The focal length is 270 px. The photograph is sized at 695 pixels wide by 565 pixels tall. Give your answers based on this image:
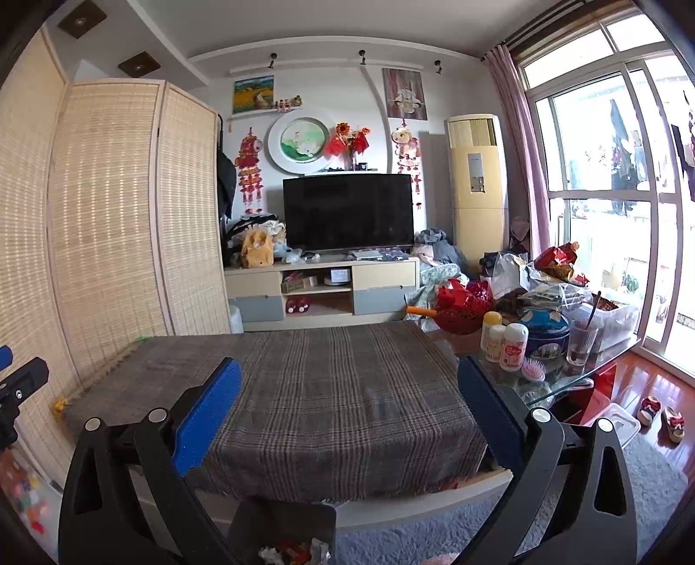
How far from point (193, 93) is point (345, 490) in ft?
10.315

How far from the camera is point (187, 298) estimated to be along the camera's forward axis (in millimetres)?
1055

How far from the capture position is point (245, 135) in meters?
2.037

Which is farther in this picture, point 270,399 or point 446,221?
point 446,221

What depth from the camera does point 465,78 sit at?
1990 mm

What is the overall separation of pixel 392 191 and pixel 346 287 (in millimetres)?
944

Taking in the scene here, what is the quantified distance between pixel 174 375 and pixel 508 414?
2.389 ft

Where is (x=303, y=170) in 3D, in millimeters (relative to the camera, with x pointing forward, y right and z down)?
(2154, -380, -1002)

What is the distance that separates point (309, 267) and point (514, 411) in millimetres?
1809

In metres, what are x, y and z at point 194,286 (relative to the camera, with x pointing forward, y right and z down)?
(1.106, -0.712, 0.000)

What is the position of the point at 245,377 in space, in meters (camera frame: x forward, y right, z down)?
(0.578, -0.241, 0.218)

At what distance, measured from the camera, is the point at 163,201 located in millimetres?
861

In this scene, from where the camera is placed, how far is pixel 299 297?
2019 mm

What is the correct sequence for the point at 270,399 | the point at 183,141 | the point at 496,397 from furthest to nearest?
1. the point at 183,141
2. the point at 270,399
3. the point at 496,397

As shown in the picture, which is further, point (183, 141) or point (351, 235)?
point (351, 235)

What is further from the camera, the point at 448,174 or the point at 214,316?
the point at 448,174

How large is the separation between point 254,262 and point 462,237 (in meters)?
1.632

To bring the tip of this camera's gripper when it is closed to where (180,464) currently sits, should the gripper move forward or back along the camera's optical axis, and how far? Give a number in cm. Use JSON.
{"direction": "back", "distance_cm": 6.8}

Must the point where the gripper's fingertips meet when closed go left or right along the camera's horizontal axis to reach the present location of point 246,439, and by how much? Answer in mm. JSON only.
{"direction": "left", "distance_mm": 172}

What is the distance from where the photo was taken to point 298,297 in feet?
6.623

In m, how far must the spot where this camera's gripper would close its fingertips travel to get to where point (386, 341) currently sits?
0.642

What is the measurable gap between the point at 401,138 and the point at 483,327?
2.123 m

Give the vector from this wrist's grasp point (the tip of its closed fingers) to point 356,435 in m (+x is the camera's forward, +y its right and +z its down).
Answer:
(0.264, 0.015, 0.210)

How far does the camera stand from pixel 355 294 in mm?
1874

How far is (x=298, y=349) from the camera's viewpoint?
73.3cm

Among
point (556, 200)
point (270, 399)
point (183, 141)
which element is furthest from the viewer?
point (556, 200)

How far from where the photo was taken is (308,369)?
0.622 meters
